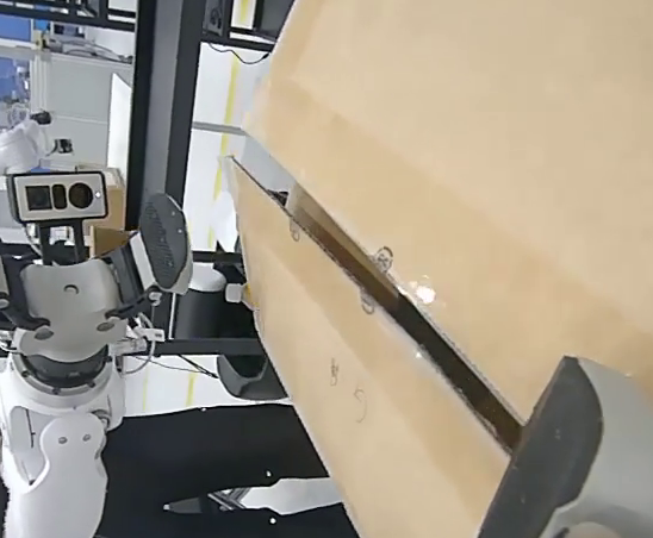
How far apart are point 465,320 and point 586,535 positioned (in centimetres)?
7.7

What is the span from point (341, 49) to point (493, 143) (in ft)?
0.335

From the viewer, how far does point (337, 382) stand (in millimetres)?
219

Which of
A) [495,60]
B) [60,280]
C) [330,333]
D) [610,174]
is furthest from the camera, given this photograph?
[60,280]

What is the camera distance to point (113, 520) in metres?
0.765

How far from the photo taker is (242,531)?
82.8cm

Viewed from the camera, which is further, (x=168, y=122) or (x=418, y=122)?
(x=168, y=122)

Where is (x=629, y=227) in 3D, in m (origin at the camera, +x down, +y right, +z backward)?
(-0.007, 0.056, -0.111)

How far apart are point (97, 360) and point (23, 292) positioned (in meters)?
0.085

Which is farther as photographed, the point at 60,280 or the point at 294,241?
the point at 60,280

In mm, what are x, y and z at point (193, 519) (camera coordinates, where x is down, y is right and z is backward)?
(380, -199, -816)

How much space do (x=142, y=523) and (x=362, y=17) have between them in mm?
774

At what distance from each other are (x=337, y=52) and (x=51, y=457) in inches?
15.83

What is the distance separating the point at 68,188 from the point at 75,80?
3133 mm

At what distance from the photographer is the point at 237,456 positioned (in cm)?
86.9

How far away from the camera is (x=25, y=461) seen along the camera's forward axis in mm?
452

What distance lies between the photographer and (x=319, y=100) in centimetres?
23.5

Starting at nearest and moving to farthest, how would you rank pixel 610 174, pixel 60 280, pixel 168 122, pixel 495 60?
pixel 610 174
pixel 495 60
pixel 60 280
pixel 168 122

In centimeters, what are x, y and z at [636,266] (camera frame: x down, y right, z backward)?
(0.0, 5.6, -10.8)

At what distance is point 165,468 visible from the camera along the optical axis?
819mm

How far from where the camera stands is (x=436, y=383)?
0.534 ft

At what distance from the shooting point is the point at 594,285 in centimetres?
11.5

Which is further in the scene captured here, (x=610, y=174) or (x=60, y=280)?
(x=60, y=280)
